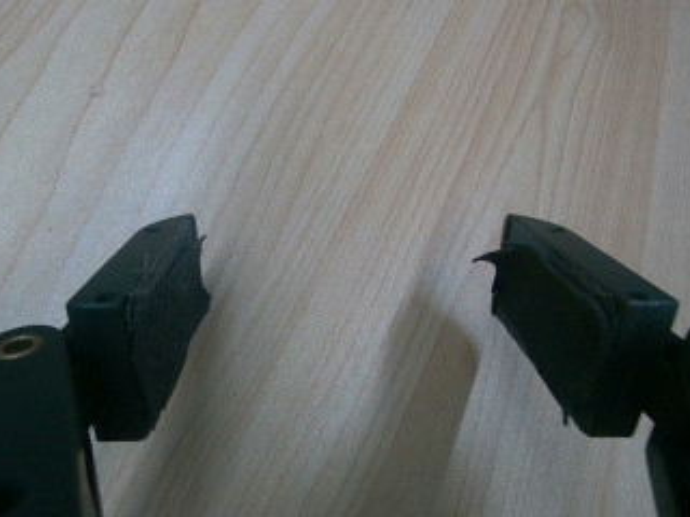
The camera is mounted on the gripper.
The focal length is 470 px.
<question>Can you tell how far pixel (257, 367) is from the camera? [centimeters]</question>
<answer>9.9 cm.</answer>
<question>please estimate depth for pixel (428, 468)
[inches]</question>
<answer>3.9 in.</answer>
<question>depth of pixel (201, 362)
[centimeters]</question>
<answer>9.7 cm.</answer>
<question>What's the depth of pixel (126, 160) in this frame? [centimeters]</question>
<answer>11.3 cm.</answer>
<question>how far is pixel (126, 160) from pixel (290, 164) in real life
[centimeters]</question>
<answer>4.1 cm.</answer>
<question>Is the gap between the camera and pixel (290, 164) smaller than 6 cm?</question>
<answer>No.</answer>
